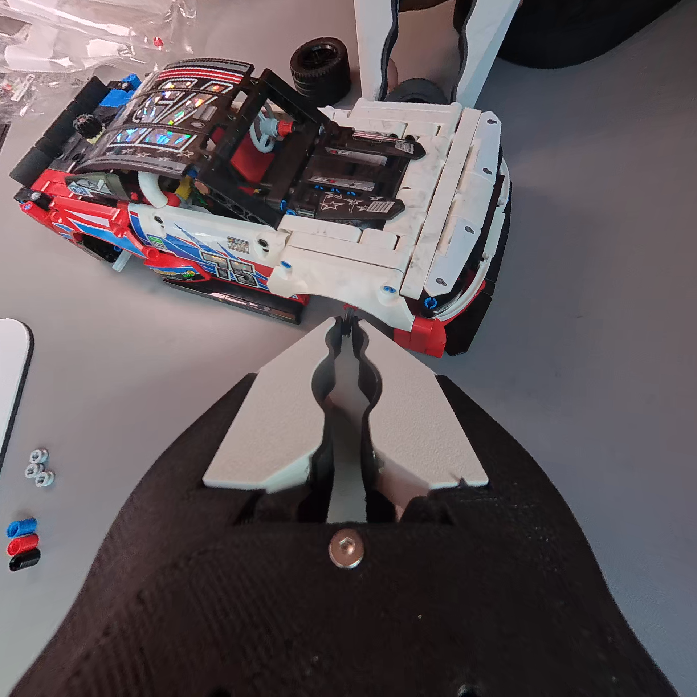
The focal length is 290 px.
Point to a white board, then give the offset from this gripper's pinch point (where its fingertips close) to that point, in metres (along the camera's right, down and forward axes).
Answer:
(11, 377), offset (-0.215, 0.033, 0.034)

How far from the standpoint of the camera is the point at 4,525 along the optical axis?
15.8 cm

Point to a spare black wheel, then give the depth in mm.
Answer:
[320, 71], 208 mm

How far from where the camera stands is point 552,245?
16.0 centimetres

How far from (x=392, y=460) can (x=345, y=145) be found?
144 mm

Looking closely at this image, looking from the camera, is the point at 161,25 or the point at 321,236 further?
the point at 161,25

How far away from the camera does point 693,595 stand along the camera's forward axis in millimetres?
106

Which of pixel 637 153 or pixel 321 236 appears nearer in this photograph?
pixel 321 236

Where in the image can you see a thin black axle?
[347, 315]

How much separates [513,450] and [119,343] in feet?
0.72

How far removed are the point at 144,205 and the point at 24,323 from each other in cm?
14.3

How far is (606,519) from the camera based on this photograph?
0.12 m

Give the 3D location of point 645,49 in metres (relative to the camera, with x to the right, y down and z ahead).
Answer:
(0.196, -0.197, 0.193)

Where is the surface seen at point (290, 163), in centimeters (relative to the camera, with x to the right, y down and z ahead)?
(-2.8, -8.9, 14.0)

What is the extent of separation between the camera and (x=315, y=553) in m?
0.05

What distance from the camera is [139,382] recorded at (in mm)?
174

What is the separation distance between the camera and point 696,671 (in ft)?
0.33

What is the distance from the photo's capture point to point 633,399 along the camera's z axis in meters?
0.13

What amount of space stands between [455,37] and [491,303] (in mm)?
232

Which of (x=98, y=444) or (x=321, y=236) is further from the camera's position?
(x=98, y=444)
